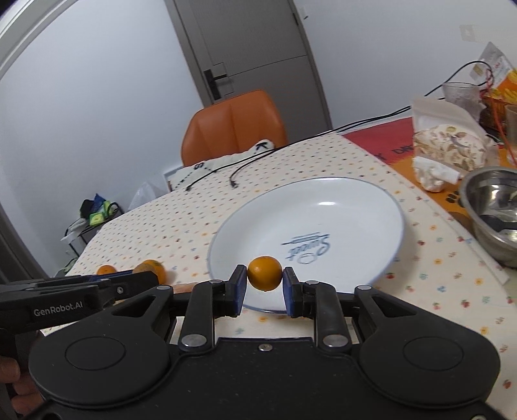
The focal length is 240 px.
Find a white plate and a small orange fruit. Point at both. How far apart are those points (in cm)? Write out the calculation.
White plate: pixel (338, 231), depth ≈ 26.6 cm
Small orange fruit: pixel (264, 270), depth ≈ 13.1 cm
Difference in the image plane ≈ 8.4 cm
Depth difference = 26.6 − 13.1 = 13.5 cm
Distance = √(difference in the image plane² + depth difference²) = √(8.4² + 13.5²) = 15.9 cm
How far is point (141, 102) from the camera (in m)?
1.48
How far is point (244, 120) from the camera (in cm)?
93.1
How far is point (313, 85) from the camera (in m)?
1.62
